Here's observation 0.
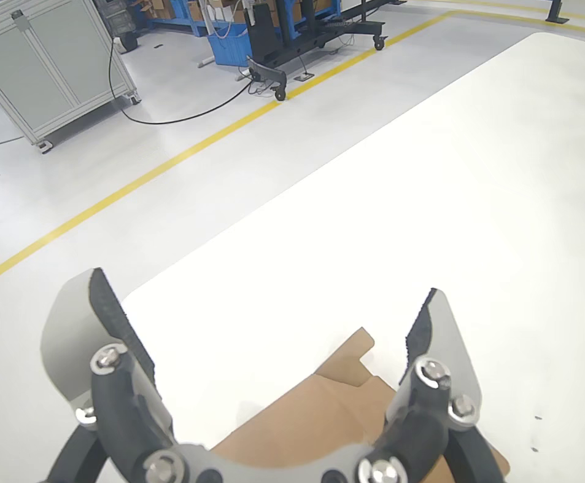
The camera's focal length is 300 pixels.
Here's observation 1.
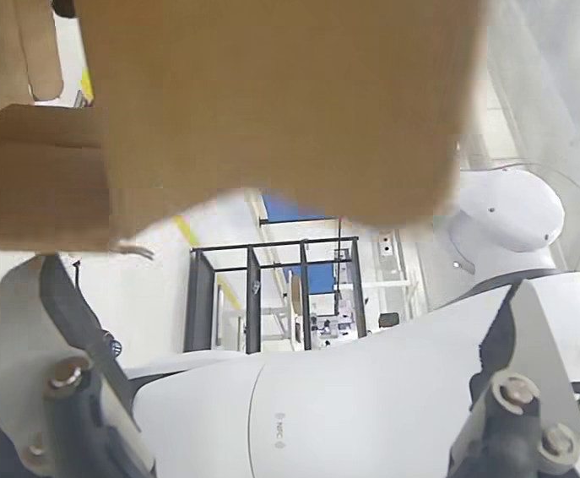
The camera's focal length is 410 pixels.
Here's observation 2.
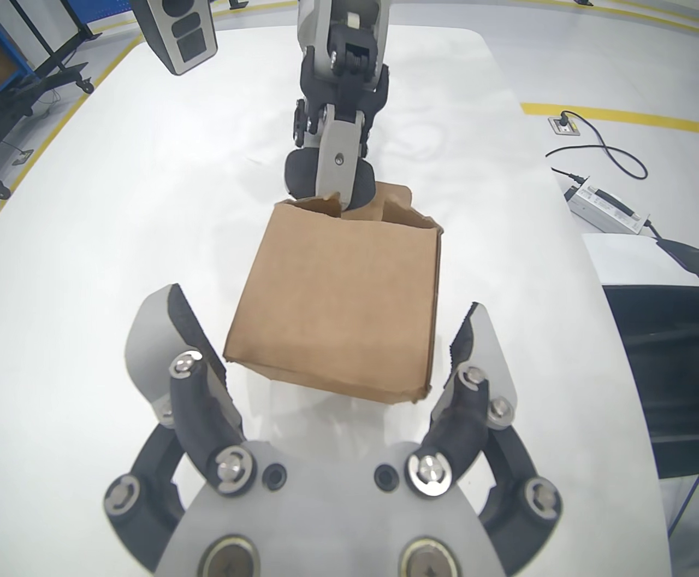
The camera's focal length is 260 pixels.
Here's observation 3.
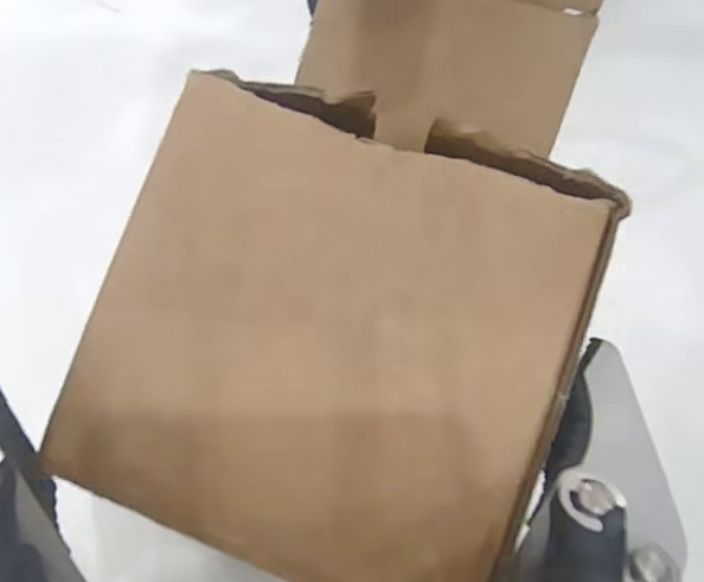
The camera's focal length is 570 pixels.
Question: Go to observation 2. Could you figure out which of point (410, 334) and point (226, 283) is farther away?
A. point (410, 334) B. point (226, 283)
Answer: B. point (226, 283)

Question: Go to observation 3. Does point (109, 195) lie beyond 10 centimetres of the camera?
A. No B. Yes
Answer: B. Yes

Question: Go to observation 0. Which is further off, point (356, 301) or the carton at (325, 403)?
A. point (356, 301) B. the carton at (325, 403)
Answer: A. point (356, 301)

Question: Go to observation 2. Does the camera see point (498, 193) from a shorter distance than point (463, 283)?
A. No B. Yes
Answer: A. No

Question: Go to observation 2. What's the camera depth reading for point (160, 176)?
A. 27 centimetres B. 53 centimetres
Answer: A. 27 centimetres

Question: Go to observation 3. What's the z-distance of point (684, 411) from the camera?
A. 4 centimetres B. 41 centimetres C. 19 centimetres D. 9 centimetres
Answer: C. 19 centimetres

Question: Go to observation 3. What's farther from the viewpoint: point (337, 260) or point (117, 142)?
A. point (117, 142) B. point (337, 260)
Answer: A. point (117, 142)

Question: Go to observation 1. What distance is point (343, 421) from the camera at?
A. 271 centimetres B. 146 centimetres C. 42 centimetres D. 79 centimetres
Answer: C. 42 centimetres

